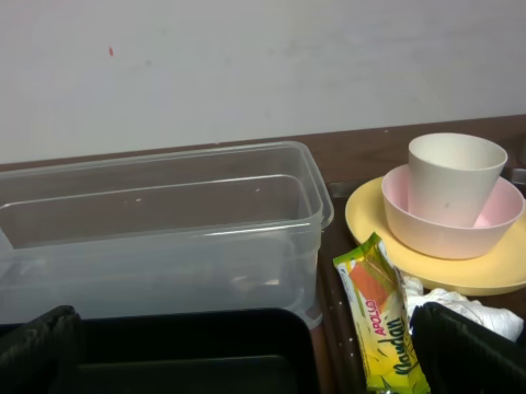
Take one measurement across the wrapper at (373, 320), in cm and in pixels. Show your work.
Real size ~ 3.9 cm
Edge pixels: (354, 326), (406, 312)
Size in the image = sqrt((406 - 354)**2 + (326 - 312)**2) = 54 px
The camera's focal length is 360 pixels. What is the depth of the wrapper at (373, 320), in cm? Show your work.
Depth = focal length * real size / size in the image = 360 * 3.9 / 54 = 26.0 cm
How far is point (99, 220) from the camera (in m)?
0.376
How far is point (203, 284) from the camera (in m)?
0.248
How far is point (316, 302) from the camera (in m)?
0.287
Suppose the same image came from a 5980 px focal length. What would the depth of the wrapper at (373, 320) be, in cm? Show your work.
Depth = focal length * real size / size in the image = 5980 * 3.9 / 54 = 431.9 cm
